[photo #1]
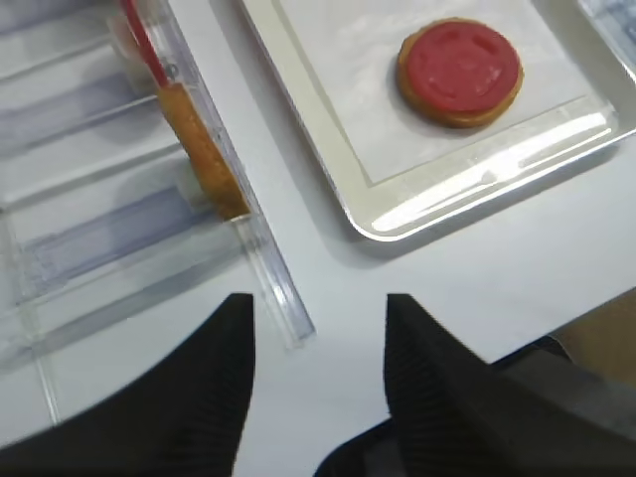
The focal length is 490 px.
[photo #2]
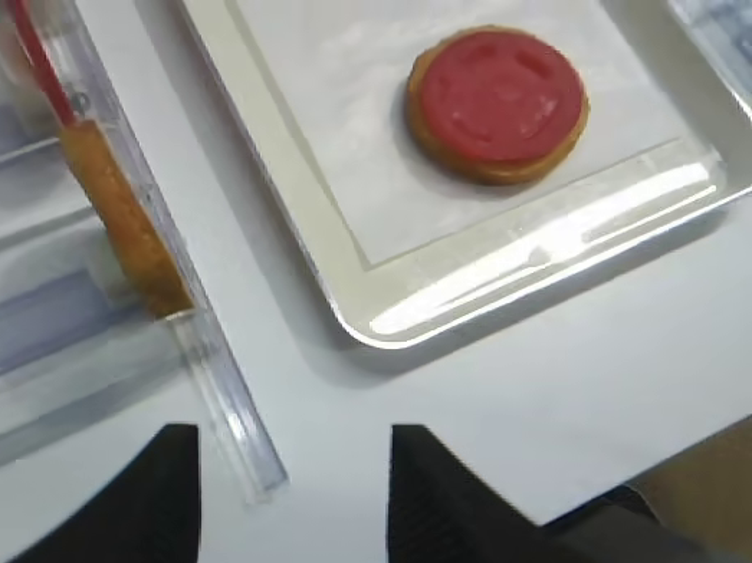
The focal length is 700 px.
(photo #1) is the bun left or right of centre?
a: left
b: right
b
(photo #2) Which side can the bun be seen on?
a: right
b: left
a
